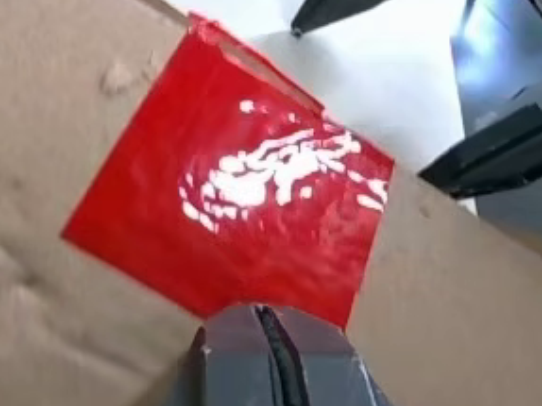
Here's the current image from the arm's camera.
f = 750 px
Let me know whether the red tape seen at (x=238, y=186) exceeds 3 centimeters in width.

Yes.

